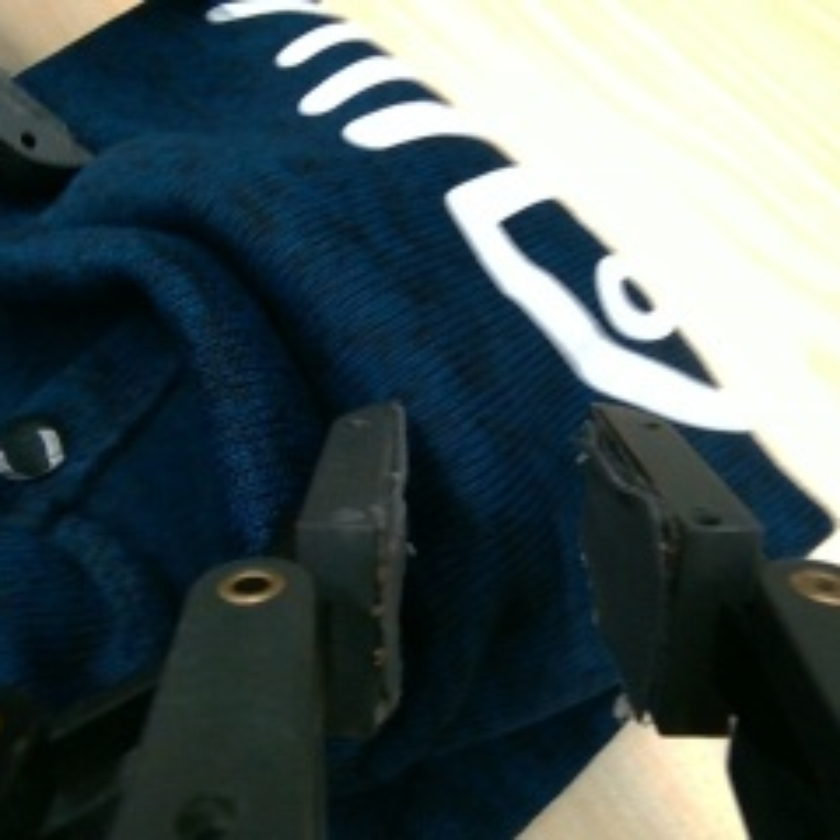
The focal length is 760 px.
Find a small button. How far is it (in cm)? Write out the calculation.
Position in the image: (22, 449)
Edges: (18, 423), (31, 478)
Apparent span = sqrt((31 - 18)^2 + (478 - 423)^2) = 57 px
Physical span ≈ 1.1 cm
Distance from the camera = focal length * physical span / apparent span = 760 * 1.1 / 57 = 14.7 cm
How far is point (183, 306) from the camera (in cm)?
9.9
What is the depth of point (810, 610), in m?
0.065
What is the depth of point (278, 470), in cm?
9.7
